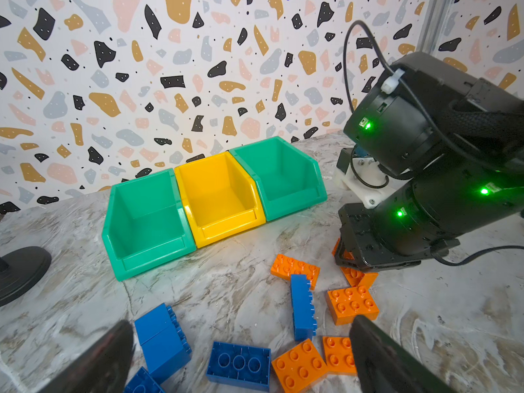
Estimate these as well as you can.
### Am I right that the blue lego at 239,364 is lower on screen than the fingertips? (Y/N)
Y.

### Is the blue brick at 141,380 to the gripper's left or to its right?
left

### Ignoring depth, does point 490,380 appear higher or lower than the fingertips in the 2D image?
Lower.

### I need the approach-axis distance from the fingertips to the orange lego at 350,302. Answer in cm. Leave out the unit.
12.0

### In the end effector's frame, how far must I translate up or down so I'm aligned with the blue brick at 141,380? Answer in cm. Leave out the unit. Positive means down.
16.0

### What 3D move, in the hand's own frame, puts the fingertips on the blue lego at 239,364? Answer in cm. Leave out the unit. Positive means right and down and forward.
[-0.2, 15.8, 7.3]

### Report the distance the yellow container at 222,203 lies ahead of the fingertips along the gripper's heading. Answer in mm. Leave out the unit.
347

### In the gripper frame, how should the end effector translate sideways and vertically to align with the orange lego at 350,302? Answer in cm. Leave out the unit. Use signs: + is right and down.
[12.9, 12.4]

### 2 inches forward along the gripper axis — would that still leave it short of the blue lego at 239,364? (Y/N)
Y.

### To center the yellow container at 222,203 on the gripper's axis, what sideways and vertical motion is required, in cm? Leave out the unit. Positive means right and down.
[-4.0, 11.8]

